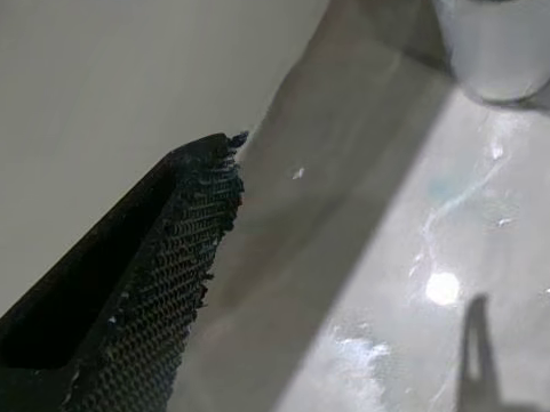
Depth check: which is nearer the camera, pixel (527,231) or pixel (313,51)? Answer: Pixel (527,231).
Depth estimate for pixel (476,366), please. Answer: 33.8 cm.
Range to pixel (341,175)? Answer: 38.0 cm.
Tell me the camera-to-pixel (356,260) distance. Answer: 36.8 cm.
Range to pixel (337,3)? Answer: 39.8 cm.
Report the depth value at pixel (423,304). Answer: 35.2 cm.
